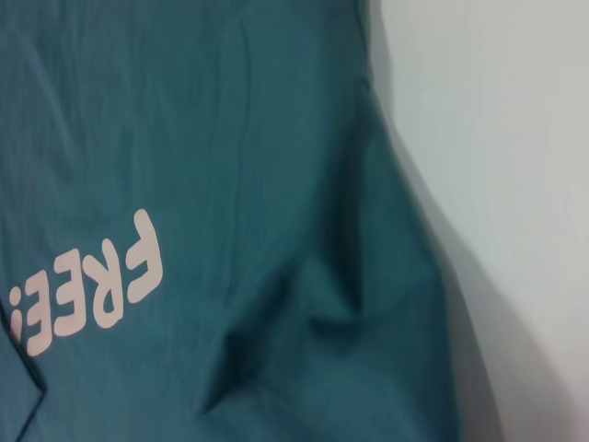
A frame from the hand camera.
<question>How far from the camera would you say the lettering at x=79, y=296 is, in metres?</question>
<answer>About 0.355 metres.</answer>
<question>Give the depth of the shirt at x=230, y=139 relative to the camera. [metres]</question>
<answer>0.282 metres.</answer>
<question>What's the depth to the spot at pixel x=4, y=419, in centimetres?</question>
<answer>The camera is 39.9 centimetres from the spot at pixel x=4, y=419.</answer>
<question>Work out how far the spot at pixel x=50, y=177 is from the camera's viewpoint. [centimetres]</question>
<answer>Depth: 39.2 centimetres.</answer>
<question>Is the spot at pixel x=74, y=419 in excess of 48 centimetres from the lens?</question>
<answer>Nope</answer>
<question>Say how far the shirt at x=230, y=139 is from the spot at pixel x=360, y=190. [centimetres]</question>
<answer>Just about 8.8 centimetres.</answer>
